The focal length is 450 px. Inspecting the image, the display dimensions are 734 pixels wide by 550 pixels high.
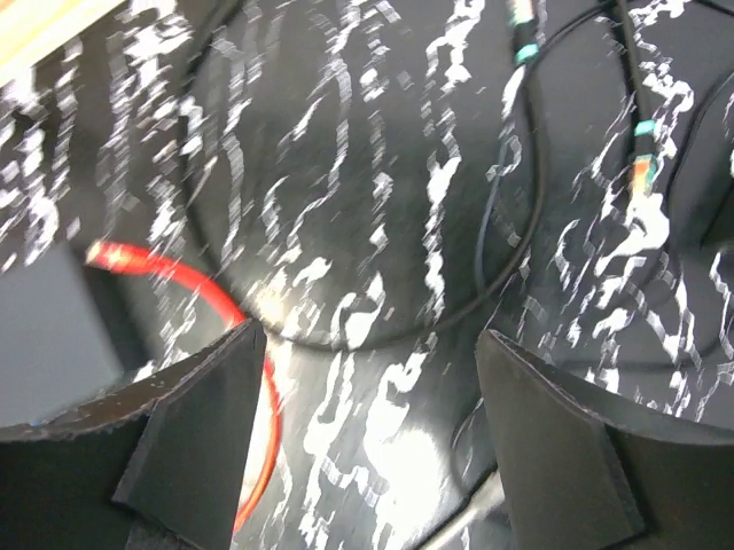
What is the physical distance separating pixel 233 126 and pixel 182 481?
0.270m

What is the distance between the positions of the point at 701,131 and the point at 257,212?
0.280 metres

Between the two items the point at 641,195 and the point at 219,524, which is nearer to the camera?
the point at 219,524

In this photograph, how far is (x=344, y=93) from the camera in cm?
29.6

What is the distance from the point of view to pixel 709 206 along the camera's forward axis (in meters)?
0.264

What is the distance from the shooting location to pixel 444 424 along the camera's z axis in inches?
11.22

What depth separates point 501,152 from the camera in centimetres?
28.1

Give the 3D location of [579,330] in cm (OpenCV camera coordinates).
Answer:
(12.7, 3.1, 27.4)

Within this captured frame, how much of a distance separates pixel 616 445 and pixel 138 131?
350 millimetres

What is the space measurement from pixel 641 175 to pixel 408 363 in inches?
7.19

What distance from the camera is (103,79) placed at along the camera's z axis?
322 millimetres

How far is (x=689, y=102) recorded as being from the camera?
266mm

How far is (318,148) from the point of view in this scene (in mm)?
298

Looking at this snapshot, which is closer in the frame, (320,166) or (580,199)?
(580,199)

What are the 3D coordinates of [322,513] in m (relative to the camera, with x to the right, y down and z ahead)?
(-0.032, 0.155, 0.296)

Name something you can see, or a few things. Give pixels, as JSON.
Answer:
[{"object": "red cable", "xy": [217, 292]}, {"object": "grey cable", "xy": [459, 521]}]

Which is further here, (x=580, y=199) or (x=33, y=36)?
(x=33, y=36)

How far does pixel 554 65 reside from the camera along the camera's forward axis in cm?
27.7
